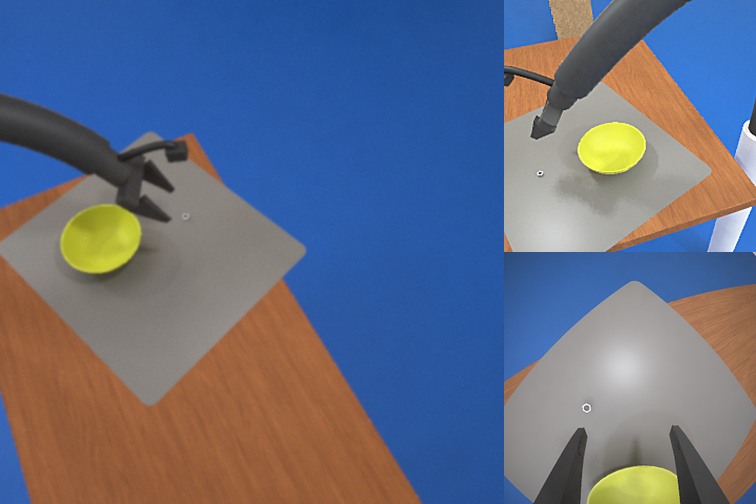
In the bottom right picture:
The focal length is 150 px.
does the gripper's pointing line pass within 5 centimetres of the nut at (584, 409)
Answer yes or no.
no

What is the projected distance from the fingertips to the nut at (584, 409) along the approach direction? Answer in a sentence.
The nut at (584, 409) is 8.4 centimetres ahead.

